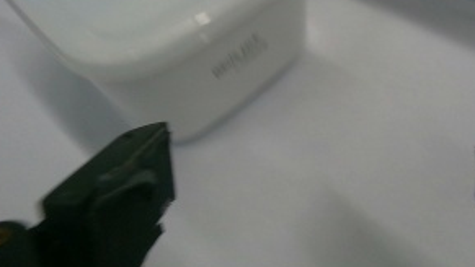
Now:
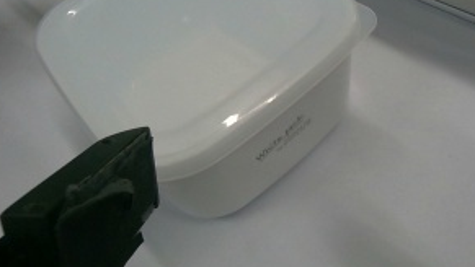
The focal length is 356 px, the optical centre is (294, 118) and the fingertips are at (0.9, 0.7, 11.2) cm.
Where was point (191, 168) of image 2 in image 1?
[142, 68]
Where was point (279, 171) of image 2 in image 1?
[237, 97]
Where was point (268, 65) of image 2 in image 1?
out of view
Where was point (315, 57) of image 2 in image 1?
out of view
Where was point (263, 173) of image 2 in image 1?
[222, 92]
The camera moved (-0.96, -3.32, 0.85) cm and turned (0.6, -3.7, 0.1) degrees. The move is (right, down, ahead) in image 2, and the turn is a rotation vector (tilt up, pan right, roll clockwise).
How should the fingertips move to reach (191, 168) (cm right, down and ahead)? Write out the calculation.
Match in image 1: (142, 68)
Lens distortion: small
With the camera's turn undone = (142, 68) rotated by (-0.6, 3.7, -0.1) degrees = (169, 73)
Parallax in y = 73 − 168 = -95 px
Pixels from centre = 73 − 118 = -45 px
Depth = (focal length × move down − pixels from centre × move ahead) / parallax = (356 × (-3.32) − (-45) × 0.85) / (-95) = (-1181.92 − (-38.25)) / (-95) = -1143.67 / (-95) = 12.0 cm
Right of the camera = (x − centre x) × depth / focal length = (191 − 294) × 12.0 / 356 = -3.5 cm
Down from the camera = (y − centre y) × depth / focal length = (168 − 118) × 12.0 / 356 = 1.7 cm
Offset = (right, down, depth) − fingertips = (-3.5, 1.7, 12.0) − (0.9, 0.7, 11.2) = (-4.4, 1.0, 0.8) cm
Would the fingertips close on that exact spot? maybe
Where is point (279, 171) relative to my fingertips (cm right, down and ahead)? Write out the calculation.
Match in image 1: (237, 97)
Lens distortion: small
With the camera's turn undone = (237, 97) rotated by (-0.6, 3.7, -0.1) degrees = (260, 101)
Parallax in y = 101 − 171 = -70 px
Pixels from centre = 101 − 118 = -17 px
Depth = (focal length × move down − pixels from centre × move ahead) / parallax = (356 × (-3.32) − (-17) × 0.85) / (-70) = (-1181.92 − (-14.45)) / (-70) = -1167.47 / (-70) = 16.7 cm
Right of the camera = (x − centre x) × depth / focal length = (279 − 294) × 16.7 / 356 = -0.7 cm
Down from the camera = (y − centre y) × depth / focal length = (171 − 118) × 16.7 / 356 = 2.5 cm
Offset = (right, down, depth) − fingertips = (-0.7, 2.5, 16.7) − (0.9, 0.7, 11.2) = (-1.6, 1.8, 5.5) cm
Would the fingertips close on that exact spot? no
